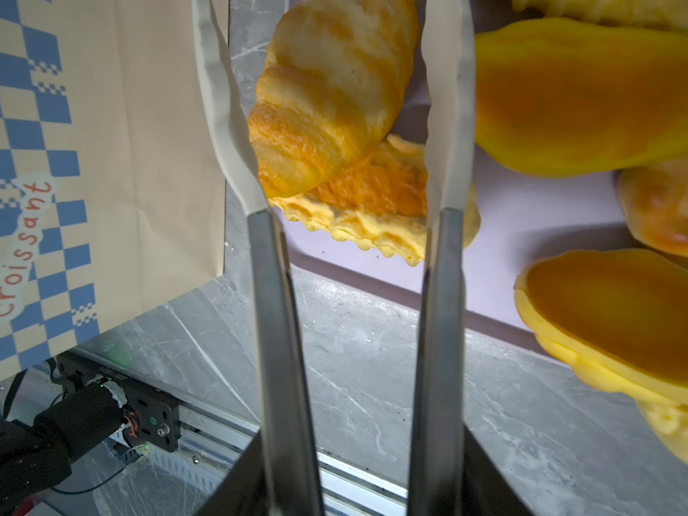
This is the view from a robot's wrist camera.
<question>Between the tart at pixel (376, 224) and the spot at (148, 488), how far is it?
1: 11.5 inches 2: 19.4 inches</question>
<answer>2</answer>
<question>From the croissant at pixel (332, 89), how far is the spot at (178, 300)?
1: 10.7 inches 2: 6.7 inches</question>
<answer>1</answer>
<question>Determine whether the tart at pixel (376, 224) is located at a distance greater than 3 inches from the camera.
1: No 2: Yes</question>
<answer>2</answer>
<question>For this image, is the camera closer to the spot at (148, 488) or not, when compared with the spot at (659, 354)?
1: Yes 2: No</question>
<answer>2</answer>
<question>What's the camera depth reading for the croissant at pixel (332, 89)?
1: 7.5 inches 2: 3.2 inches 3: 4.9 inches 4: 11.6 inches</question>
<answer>3</answer>
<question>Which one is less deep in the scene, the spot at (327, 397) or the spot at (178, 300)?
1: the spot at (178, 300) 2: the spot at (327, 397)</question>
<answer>2</answer>
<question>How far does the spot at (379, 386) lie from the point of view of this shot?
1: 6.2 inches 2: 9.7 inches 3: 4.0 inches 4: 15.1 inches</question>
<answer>2</answer>
